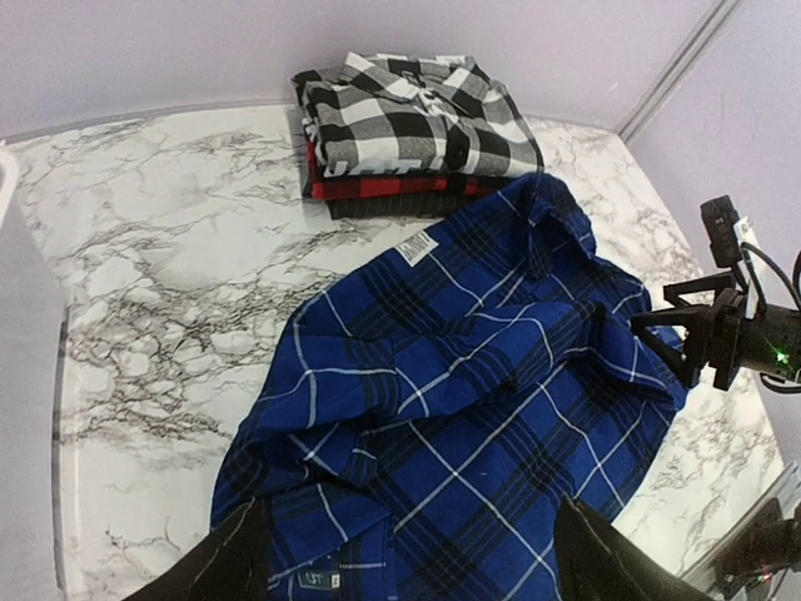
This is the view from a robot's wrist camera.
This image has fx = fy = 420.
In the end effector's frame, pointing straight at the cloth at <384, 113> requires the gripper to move up.
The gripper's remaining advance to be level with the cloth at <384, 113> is 37 centimetres.
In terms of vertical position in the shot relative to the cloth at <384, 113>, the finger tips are further down.
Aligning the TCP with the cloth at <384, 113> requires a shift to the left.
